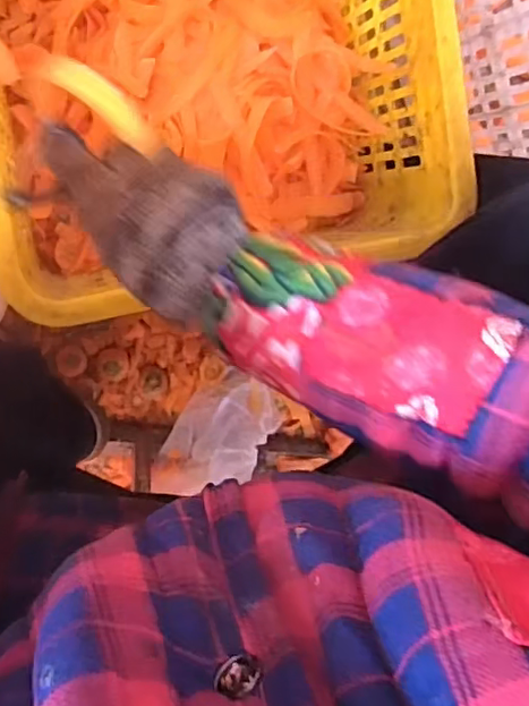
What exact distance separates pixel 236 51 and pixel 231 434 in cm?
40.0

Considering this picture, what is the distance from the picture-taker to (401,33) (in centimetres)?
51.6

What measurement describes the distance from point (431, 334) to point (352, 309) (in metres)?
0.038

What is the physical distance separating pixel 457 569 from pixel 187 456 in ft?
1.863

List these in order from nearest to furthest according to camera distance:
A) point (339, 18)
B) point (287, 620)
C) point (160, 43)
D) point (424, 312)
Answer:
1. point (287, 620)
2. point (424, 312)
3. point (160, 43)
4. point (339, 18)

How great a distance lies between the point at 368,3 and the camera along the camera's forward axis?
0.552m

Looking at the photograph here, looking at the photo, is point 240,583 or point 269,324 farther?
point 269,324

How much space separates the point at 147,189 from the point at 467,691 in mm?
256

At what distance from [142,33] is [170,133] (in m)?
0.100

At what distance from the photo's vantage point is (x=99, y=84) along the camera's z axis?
0.257 meters

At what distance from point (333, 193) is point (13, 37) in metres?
0.355

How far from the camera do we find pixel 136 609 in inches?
8.90

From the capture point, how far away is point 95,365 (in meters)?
0.742

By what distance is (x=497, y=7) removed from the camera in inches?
24.04

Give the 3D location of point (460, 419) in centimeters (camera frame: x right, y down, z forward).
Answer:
(8.0, 2.5, 30.4)

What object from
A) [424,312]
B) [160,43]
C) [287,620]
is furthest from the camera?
[160,43]

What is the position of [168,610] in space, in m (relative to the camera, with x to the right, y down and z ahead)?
(-0.036, 0.086, 0.233)

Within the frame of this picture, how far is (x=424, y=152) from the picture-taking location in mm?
531

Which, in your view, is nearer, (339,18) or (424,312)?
(424,312)

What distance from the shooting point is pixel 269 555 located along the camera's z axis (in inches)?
10.32

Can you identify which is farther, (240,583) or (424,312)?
(424,312)

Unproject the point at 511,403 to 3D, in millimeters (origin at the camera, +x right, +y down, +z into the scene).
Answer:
(97, 18, 294)

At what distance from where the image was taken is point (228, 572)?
0.835 feet
